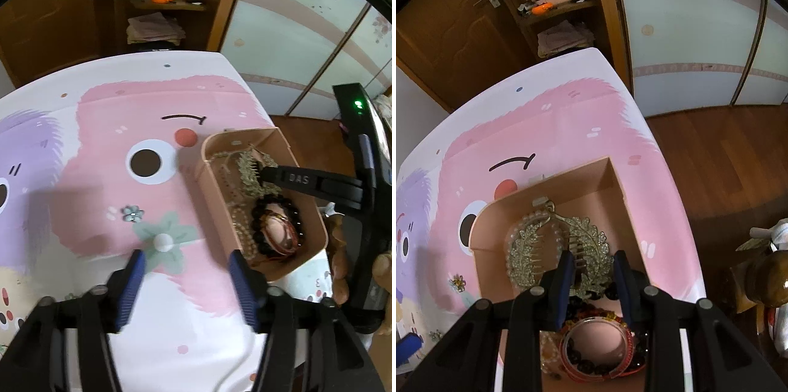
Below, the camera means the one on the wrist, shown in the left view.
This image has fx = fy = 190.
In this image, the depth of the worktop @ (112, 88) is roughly 27.9 cm.
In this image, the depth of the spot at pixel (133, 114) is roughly 26.5 cm.
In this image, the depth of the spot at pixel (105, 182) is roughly 22.0 cm.
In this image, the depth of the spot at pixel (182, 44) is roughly 81.3 cm.
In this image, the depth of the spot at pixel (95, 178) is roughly 21.9 cm.
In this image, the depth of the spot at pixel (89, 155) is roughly 22.8 cm.
